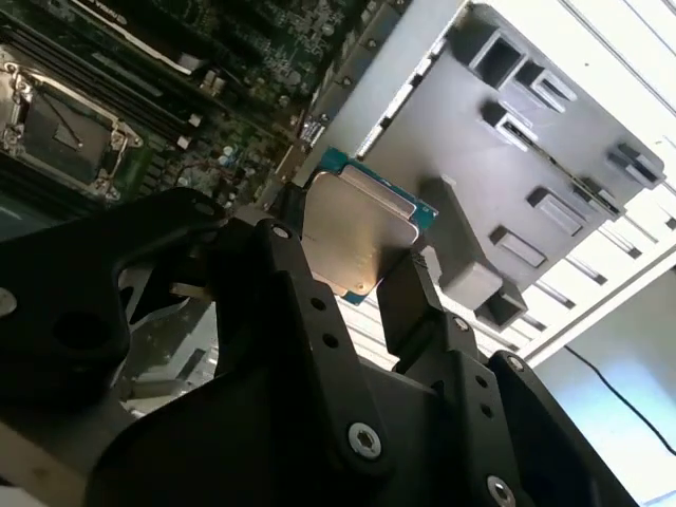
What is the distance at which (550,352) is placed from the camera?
483 millimetres

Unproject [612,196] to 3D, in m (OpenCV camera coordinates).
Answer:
(0.233, -0.047, 0.350)

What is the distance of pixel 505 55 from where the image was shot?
284mm

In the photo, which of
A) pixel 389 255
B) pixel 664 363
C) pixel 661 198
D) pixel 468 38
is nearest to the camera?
pixel 389 255

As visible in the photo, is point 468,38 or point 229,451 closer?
point 229,451

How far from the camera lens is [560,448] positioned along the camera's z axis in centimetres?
9.0

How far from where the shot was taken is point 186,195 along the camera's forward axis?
4.23 inches

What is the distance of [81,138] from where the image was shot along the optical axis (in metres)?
0.328

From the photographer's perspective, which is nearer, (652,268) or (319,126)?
(319,126)

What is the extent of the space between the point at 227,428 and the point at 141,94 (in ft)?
1.025

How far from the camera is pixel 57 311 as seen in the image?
6.3 cm

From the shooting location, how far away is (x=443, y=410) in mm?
86

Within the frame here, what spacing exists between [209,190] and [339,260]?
233mm

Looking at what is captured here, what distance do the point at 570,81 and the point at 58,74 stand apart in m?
0.386

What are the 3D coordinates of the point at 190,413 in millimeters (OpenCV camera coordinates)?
(-22, 24, 63)

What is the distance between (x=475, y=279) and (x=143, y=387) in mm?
232

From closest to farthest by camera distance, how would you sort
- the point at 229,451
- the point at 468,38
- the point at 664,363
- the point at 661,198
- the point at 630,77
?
1. the point at 229,451
2. the point at 468,38
3. the point at 630,77
4. the point at 661,198
5. the point at 664,363

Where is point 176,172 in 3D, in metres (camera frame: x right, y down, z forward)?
(-0.132, -0.066, 0.344)

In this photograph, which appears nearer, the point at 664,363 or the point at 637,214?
the point at 637,214

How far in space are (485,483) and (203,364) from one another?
0.242 m

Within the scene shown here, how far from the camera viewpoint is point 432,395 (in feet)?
0.292

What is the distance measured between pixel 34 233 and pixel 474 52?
286mm

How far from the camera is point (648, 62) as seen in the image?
0.318m
